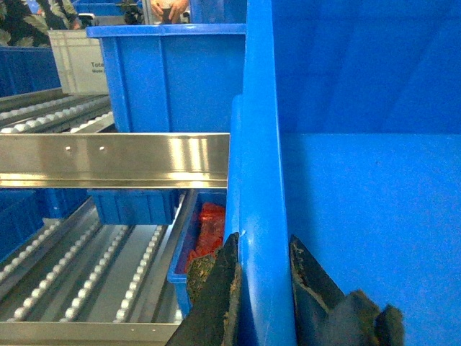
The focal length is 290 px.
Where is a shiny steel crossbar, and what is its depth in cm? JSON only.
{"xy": [114, 158], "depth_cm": 46.9}
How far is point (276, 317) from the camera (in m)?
0.072
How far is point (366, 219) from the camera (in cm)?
26.0
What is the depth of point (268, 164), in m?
0.102
